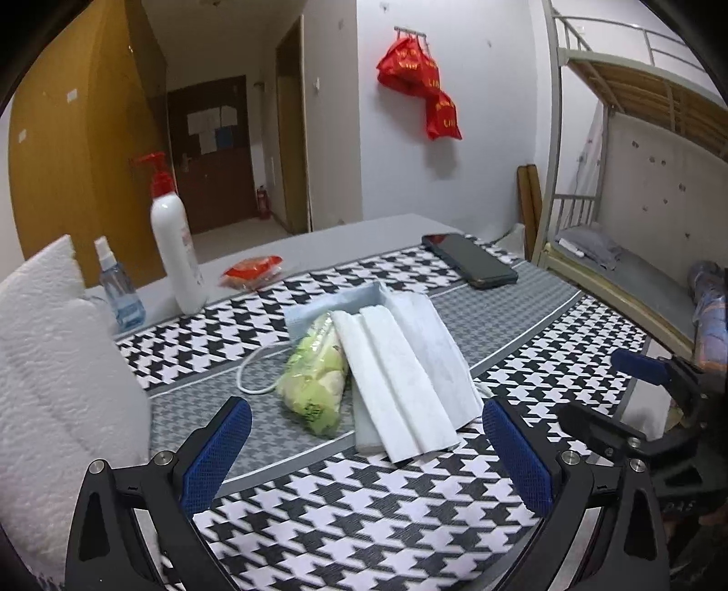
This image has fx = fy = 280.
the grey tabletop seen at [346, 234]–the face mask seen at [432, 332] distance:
0.327 meters
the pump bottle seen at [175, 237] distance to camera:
0.248 meters
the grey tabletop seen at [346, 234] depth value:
0.488 meters
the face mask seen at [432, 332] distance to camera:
0.216 meters
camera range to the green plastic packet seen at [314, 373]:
0.178 meters
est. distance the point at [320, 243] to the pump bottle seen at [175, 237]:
0.252 meters
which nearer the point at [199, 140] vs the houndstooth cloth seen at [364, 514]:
The houndstooth cloth seen at [364, 514]
